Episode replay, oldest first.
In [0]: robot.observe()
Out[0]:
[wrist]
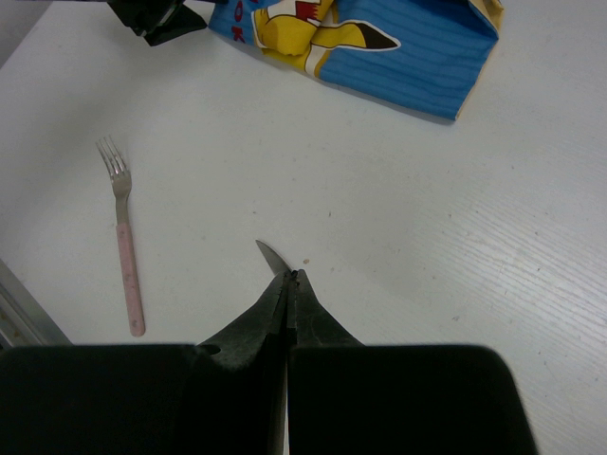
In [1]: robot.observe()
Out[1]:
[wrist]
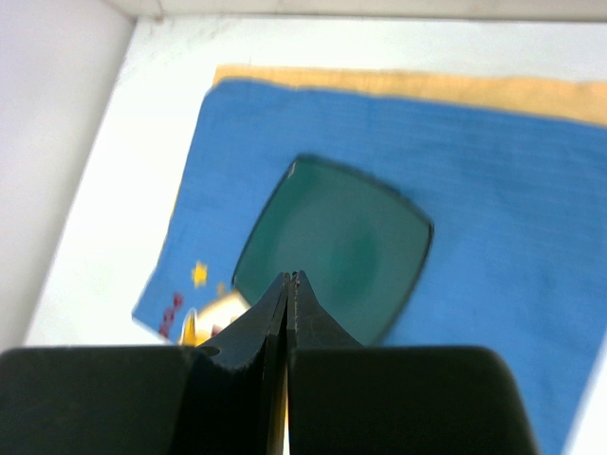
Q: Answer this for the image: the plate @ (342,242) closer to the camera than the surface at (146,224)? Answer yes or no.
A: Yes
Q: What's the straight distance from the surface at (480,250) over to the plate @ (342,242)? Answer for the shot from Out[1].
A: ~12.7 centimeters
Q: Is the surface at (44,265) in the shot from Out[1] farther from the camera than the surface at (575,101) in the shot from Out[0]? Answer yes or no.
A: Yes
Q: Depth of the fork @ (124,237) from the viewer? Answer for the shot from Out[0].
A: ~38.2 centimeters
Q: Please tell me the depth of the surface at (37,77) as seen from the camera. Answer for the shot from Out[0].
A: ~48.8 centimeters
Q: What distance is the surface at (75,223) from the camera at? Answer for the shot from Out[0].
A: ~41.1 centimeters
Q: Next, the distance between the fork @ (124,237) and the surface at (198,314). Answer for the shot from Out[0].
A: ~11.8 centimeters
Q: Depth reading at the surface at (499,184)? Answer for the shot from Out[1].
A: ~32.1 centimeters
